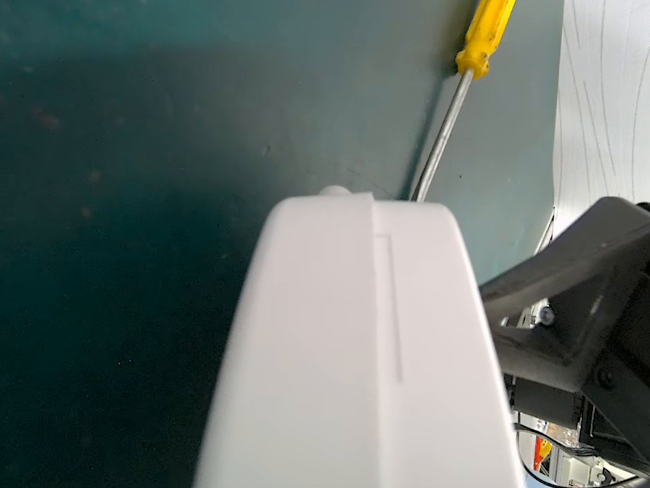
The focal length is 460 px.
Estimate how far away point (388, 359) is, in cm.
6.6
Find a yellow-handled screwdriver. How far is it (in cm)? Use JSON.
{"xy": [488, 22], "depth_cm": 22.6}
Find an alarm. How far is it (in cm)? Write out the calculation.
Location: (364, 407)
Edge pixels: (211, 407), (508, 407)
Apparent size = 508 - 211 = 297 px
True size ≈ 4.0 cm
Distance from the camera = focal length × true size / apparent size = 460 × 4.0 / 297 = 6.2 cm
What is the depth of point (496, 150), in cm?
32.0
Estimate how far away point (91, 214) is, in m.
0.079
